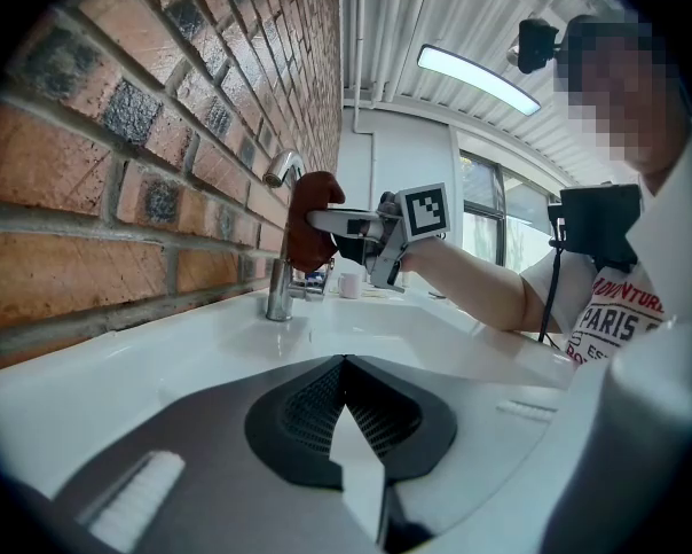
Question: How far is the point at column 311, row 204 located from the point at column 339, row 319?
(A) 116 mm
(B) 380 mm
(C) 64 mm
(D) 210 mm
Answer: (B)

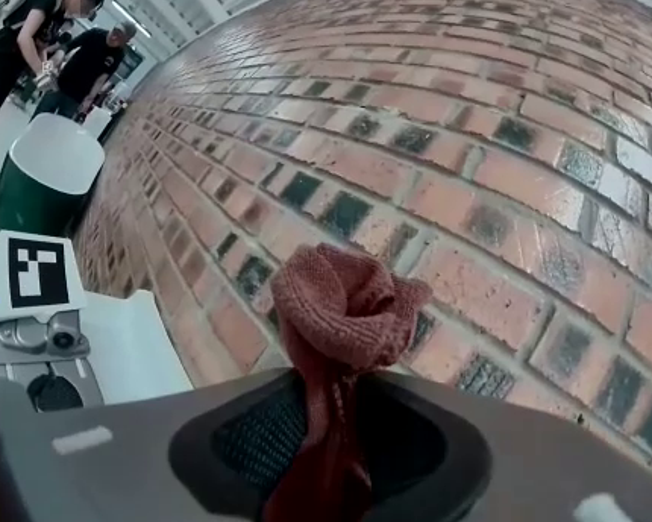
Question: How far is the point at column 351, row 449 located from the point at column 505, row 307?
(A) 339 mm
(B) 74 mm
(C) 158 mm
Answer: (C)

